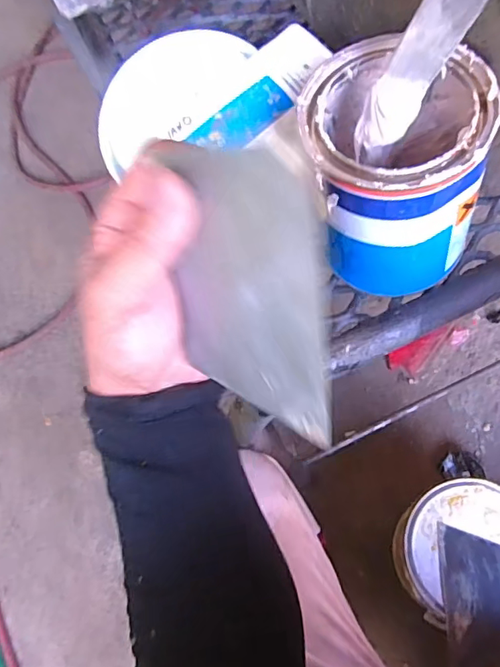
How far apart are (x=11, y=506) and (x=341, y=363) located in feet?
2.352

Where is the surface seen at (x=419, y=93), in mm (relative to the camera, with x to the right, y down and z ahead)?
(90, -127, 265)

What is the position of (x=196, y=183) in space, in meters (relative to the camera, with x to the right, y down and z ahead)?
(-0.020, -0.058, 0.204)

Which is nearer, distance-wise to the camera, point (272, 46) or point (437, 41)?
point (437, 41)

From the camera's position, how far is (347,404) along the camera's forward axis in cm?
78.3

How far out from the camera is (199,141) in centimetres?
31.9

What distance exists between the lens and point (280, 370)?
0.702 ft

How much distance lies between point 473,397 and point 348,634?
1.621ft

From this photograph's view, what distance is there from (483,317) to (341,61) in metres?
0.635

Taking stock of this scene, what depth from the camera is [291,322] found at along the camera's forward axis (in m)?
0.199

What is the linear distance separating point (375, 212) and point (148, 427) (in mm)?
162

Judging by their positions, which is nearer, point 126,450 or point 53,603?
point 126,450

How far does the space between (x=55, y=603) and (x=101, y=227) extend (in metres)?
0.749

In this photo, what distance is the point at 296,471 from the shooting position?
2.423 feet

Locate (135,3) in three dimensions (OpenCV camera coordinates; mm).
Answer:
(-108, -320, 520)

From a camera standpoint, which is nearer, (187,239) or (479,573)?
(187,239)

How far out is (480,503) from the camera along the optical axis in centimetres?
56.8

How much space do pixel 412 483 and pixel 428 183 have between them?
0.617 metres

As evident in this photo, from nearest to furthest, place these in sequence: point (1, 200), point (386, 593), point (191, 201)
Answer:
point (191, 201), point (386, 593), point (1, 200)

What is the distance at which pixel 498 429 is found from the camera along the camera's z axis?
29.35 inches

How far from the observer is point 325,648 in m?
0.359

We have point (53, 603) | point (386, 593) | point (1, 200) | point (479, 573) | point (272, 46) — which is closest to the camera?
point (272, 46)

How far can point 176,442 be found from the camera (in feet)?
0.924
